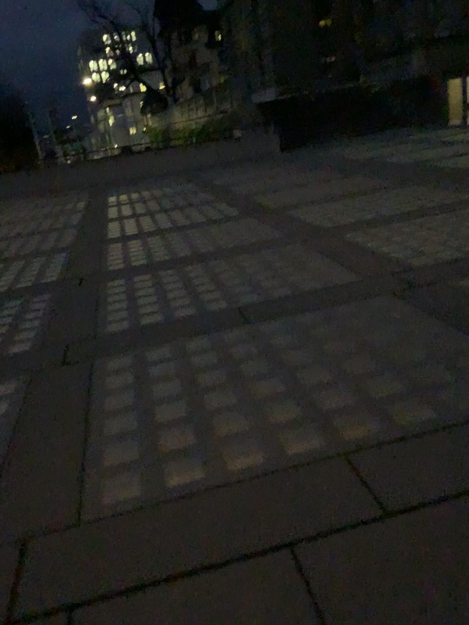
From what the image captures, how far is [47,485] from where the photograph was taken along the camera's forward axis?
2410mm

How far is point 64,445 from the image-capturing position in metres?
2.72

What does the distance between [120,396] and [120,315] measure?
146 centimetres

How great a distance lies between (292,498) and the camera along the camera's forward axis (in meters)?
2.10

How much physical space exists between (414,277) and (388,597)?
312 centimetres

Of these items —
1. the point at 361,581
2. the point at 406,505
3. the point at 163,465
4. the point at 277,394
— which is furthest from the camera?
the point at 277,394

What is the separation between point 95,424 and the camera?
113 inches

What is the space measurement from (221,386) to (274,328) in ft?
2.83

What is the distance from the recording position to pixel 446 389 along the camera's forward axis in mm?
2680

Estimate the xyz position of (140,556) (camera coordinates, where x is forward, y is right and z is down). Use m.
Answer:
(1.92, -0.33, 0.86)

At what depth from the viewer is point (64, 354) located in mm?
3889

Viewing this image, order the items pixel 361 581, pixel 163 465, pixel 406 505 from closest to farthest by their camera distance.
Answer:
pixel 361 581 → pixel 406 505 → pixel 163 465

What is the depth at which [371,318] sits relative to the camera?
3720 millimetres

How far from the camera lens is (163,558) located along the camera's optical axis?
1.89 m

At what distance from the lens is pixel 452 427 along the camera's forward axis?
7.76ft

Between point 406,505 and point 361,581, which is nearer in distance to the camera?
point 361,581

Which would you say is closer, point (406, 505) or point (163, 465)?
point (406, 505)

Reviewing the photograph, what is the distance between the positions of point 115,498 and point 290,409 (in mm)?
956

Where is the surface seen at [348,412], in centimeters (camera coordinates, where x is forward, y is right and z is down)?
(264, 55, 49)

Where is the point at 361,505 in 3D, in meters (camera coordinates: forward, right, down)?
(2.00, 0.47, 0.71)

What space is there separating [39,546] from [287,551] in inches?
36.7

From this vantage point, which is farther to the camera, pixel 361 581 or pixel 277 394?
pixel 277 394

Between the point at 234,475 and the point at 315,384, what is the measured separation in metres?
0.85
